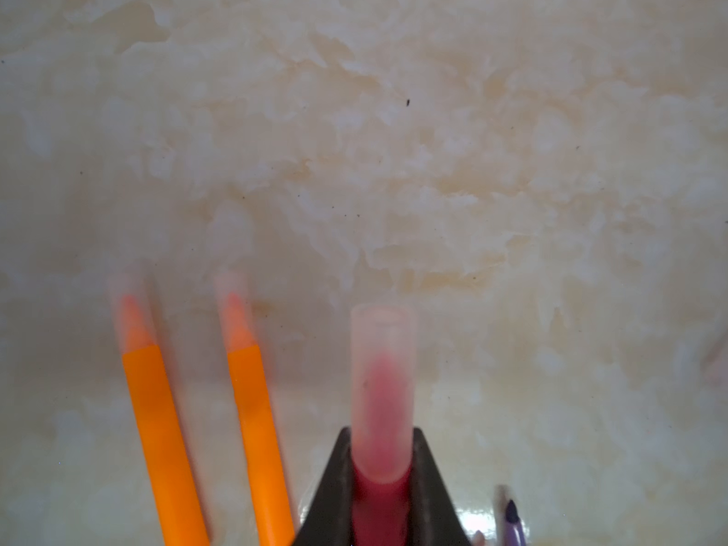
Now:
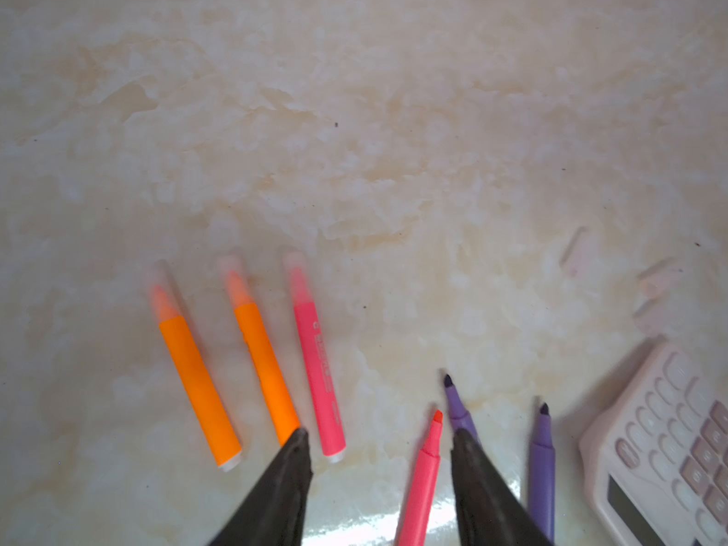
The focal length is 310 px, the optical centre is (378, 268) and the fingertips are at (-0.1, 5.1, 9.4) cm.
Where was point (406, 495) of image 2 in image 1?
out of view
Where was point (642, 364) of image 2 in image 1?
out of view
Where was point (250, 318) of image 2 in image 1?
[248, 370]
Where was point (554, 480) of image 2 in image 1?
out of view
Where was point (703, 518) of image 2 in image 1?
out of view
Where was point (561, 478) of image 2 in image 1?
out of view
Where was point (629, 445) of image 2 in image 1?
out of view
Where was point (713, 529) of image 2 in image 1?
out of view
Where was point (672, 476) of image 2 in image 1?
out of view
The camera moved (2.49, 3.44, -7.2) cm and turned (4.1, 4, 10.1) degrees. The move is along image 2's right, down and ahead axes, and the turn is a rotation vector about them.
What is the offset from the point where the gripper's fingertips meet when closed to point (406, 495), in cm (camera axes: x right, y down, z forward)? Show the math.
In image 1: out of view, so can't triangulate
Estimated depth ~ 20.8 cm
Right of the camera ~ 1.9 cm
Down from the camera ~ 14.2 cm
Offset = (right, down, depth) - fingertips = (1.9, 14.2, 20.8) - (-0.1, 5.1, 9.4) = (2.0, 9.1, 11.4) cm
Would closing now pinch that exact spot? no
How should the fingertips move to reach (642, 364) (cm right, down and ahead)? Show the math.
In image 1: out of view, so can't triangulate
Estimated depth ~ 24.3 cm
Right of the camera ~ 20.8 cm
Down from the camera ~ 7.0 cm
Offset = (right, down, depth) - fingertips = (20.8, 7.0, 24.3) - (-0.1, 5.1, 9.4) = (20.9, 1.9, 14.9) cm
Would closing now pinch that exact spot? no
